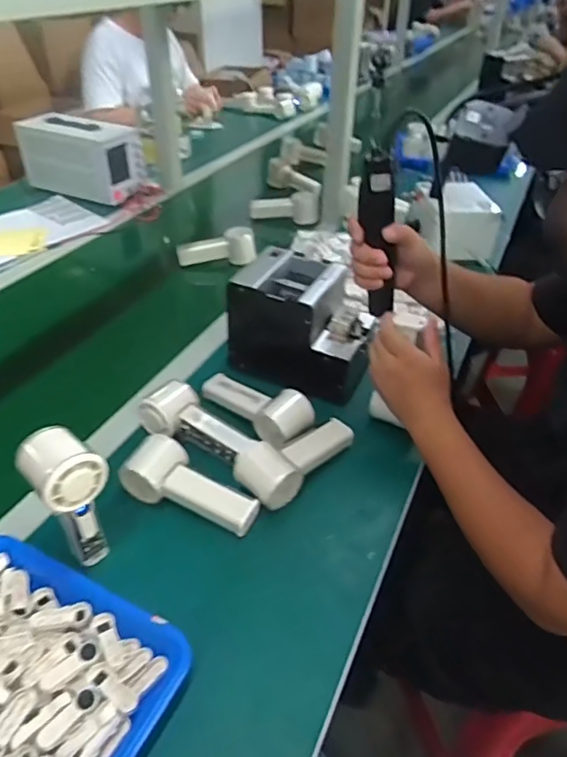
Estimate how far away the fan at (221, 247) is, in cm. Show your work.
Edge pixels: (177, 257), (255, 243)
Real size ≈ 15.6 cm
Size in the image = sqrt((255 - 177)^2 + (257 - 243)^2) = 79 px
Focal length ≈ 540 px
Depth = focal length * real size / size in the image = 540 * 15.6 / 79 = 106.6 cm
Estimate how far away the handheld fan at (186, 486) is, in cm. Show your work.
Edge pixels: (132, 453), (245, 535)
Real size ≈ 15.5 cm
Size in the image = sqrt((245 - 132)^2 + (535 - 453)^2) = 140 px
Depth = focal length * real size / size in the image = 540 * 15.5 / 140 = 59.8 cm
